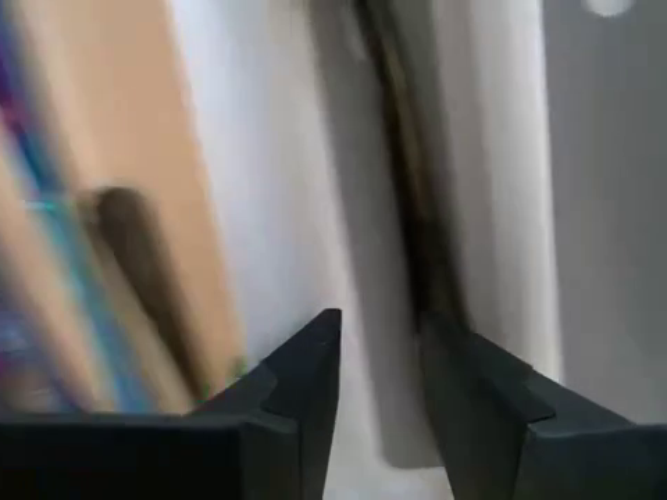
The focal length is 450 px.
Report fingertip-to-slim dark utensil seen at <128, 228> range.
86 mm

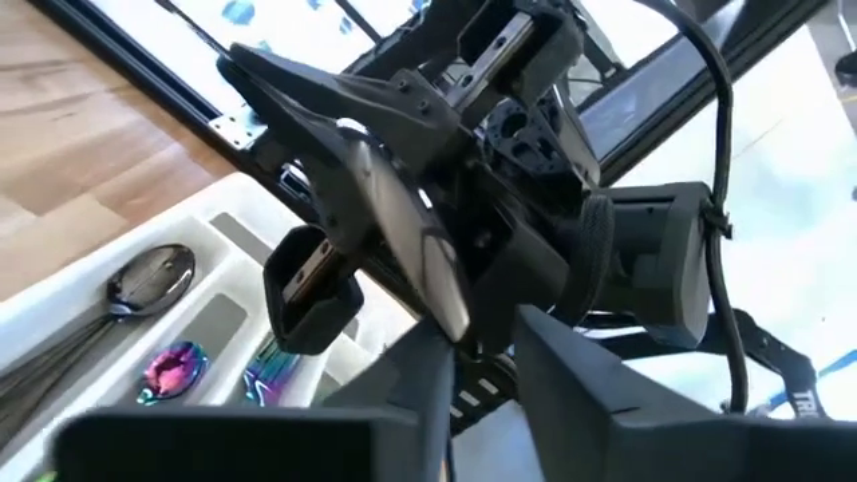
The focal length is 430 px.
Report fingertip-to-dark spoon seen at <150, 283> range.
308 mm

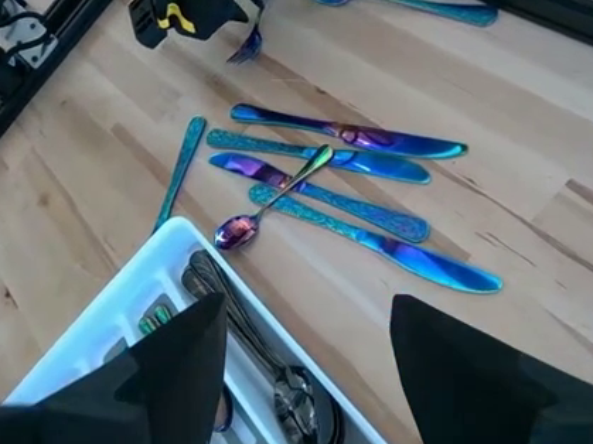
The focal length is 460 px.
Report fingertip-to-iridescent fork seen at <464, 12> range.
397 mm

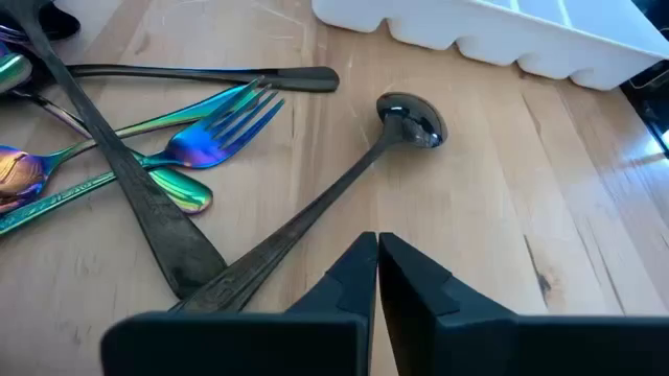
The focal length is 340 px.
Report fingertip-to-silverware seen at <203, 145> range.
88 mm

